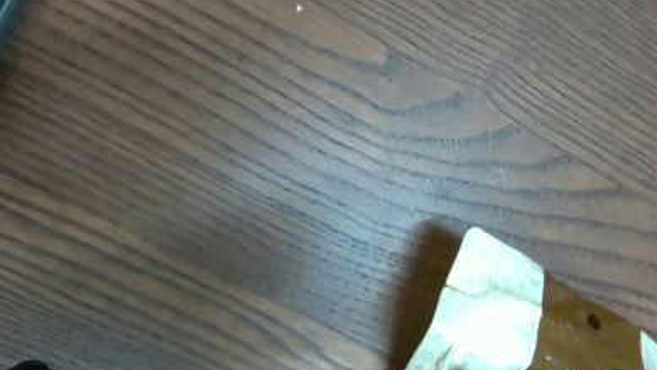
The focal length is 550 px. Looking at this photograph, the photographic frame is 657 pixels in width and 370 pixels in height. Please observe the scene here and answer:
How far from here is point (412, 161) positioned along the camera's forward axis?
9.79 inches

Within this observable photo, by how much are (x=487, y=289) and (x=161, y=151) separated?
0.145 meters

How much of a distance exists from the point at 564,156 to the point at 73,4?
228 mm

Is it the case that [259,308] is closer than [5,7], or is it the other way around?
[5,7]

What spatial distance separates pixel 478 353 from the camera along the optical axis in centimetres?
21.2

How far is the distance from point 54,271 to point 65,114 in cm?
6.4

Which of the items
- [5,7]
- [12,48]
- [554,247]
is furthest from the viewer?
[554,247]

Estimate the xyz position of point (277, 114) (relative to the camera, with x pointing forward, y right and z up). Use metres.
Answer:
(0.238, -0.022, 0.030)

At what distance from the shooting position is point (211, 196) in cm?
23.2

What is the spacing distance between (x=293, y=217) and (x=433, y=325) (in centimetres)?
7.4

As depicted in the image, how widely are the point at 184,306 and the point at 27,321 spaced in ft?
0.204

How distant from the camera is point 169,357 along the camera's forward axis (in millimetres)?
229

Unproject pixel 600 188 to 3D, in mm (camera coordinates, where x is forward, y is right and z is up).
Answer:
(266, 132, -2)

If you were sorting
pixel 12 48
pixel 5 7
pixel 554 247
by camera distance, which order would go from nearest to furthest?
pixel 5 7 < pixel 12 48 < pixel 554 247

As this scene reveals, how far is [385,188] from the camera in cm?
24.6

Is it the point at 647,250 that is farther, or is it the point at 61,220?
the point at 647,250

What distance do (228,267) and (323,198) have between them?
50mm

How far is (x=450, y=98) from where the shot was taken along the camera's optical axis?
25.2 centimetres

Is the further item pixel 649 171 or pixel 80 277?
pixel 649 171

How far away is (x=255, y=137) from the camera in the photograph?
0.236 m

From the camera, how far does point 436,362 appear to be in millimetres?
213

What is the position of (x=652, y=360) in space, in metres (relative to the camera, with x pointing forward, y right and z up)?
(0.258, 0.154, -0.084)

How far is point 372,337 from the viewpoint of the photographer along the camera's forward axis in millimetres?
245
